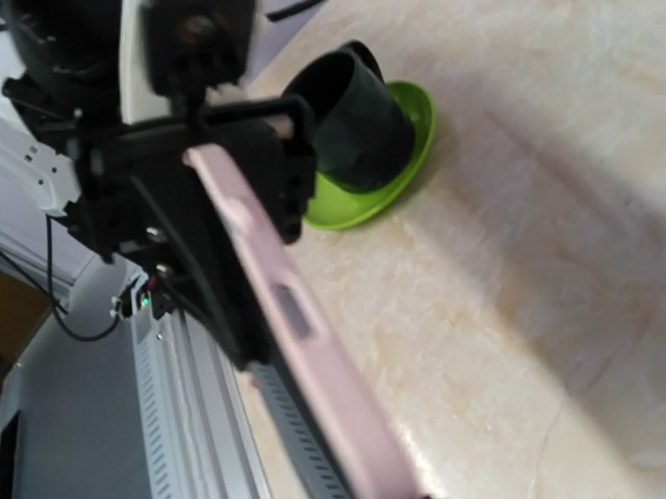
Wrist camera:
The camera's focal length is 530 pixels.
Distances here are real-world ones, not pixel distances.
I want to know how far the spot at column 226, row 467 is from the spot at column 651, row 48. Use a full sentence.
A string stretched from the spot at column 226, row 467 to the spot at column 651, row 48 would measure 17.0 in.
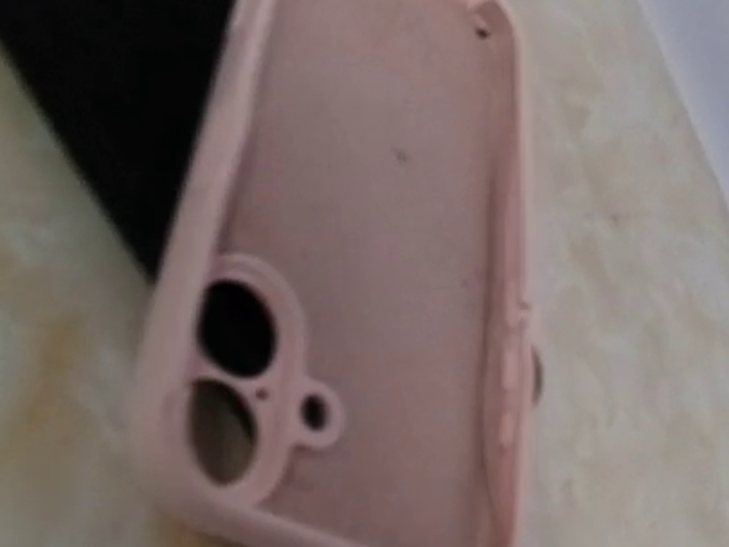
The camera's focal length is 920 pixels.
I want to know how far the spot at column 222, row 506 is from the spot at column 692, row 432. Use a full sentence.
A string stretched from the spot at column 222, row 506 to the spot at column 692, row 432 would measure 7.2 in.
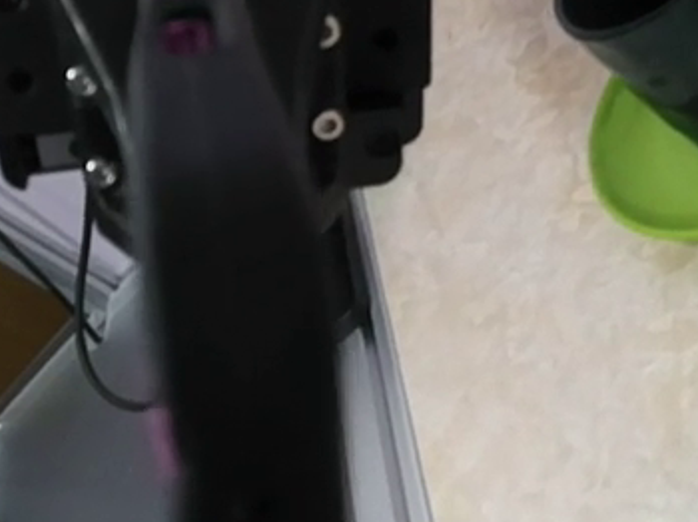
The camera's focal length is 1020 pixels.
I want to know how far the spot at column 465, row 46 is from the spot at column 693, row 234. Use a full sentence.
A string stretched from the spot at column 465, row 46 to the spot at column 693, row 234 would measure 11.3 in.
